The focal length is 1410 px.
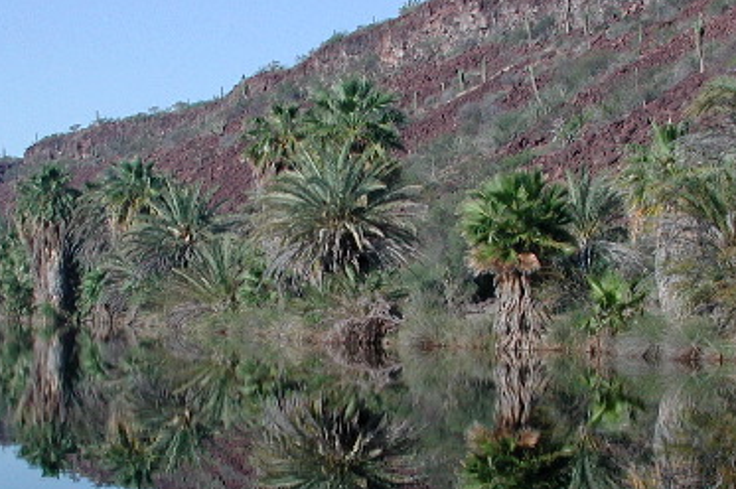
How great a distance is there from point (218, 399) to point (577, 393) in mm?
7599

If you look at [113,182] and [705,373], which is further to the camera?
[113,182]

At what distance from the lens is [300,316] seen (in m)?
48.4

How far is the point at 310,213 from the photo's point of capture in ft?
143

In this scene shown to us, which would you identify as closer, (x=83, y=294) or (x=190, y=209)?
(x=190, y=209)

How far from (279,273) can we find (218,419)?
66.3 feet

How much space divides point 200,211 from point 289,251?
1498 centimetres

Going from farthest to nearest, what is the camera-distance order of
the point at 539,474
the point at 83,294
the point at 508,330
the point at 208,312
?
the point at 83,294 > the point at 208,312 > the point at 508,330 > the point at 539,474

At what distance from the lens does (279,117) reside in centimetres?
5154

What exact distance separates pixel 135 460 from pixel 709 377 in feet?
50.7

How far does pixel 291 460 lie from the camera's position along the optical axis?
20108mm

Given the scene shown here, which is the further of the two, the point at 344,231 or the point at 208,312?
the point at 208,312

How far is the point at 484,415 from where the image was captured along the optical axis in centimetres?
2570

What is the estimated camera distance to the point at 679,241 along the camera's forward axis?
34545 mm

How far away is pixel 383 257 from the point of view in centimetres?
4502

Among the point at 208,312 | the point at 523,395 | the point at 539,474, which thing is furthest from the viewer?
the point at 208,312

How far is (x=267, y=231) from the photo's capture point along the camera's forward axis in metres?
44.8

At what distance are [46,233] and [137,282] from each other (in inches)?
623

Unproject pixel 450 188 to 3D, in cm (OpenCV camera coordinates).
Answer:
(405, -275, 6897)

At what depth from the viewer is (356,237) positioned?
43640 mm

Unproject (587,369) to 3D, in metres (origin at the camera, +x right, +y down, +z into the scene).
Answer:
(5.59, 3.20, 36.08)

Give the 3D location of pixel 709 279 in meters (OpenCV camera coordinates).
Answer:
(8.06, 0.82, 33.31)

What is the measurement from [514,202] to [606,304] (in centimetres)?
410
